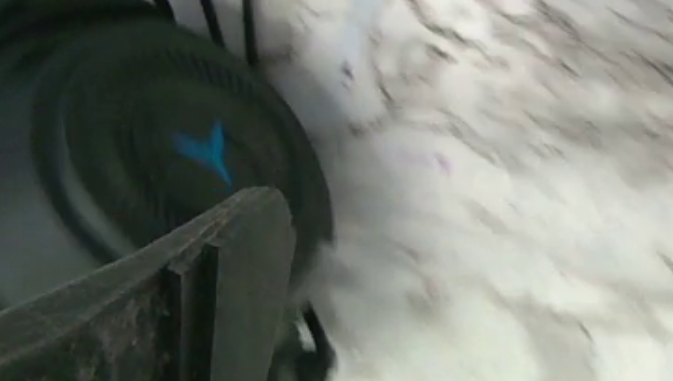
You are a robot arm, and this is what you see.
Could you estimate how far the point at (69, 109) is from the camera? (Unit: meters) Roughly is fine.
I'd estimate 0.19 meters.
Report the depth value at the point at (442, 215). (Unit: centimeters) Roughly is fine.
I'd estimate 26 centimeters.
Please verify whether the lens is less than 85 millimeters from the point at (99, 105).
nope
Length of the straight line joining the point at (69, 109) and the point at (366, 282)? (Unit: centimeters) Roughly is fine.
Just about 13 centimeters.
